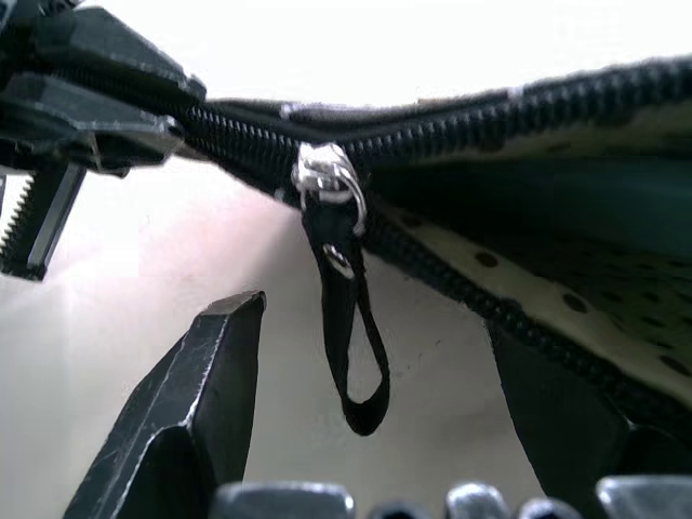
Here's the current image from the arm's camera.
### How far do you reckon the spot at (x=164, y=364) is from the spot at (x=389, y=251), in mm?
40 millimeters.

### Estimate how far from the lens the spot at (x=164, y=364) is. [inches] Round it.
3 inches.

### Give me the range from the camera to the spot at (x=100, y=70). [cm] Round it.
9 centimeters.

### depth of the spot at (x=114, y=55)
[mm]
87 millimeters.

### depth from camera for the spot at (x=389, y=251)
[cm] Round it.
7 centimeters.

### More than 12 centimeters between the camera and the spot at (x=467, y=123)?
No.

